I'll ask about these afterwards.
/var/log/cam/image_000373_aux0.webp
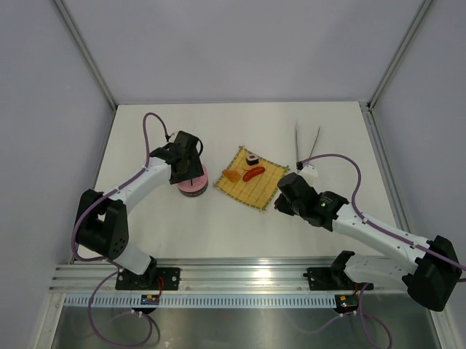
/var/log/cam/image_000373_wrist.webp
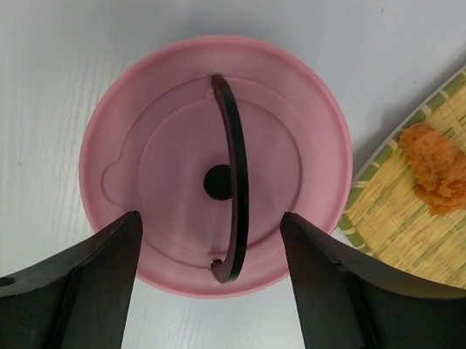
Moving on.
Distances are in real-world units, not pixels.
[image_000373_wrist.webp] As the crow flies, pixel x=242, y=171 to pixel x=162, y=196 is 0.054 m.
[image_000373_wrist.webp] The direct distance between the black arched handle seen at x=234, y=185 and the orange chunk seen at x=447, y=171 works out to 0.150 m.
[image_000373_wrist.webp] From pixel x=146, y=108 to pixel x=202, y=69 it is 0.031 m.
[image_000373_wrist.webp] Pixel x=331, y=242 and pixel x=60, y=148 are 0.174 m apart.
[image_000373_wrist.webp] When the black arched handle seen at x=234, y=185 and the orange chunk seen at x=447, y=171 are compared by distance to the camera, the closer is the black arched handle.
